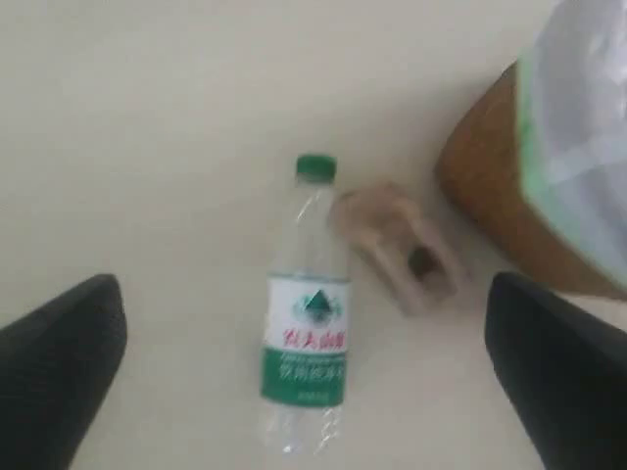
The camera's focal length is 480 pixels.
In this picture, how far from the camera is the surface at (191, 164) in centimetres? About 40.5 centimetres
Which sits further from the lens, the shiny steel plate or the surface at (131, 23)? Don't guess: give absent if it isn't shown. absent
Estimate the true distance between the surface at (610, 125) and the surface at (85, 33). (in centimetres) About 39.9 centimetres
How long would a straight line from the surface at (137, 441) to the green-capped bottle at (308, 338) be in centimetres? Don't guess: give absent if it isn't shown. About 16.5 centimetres
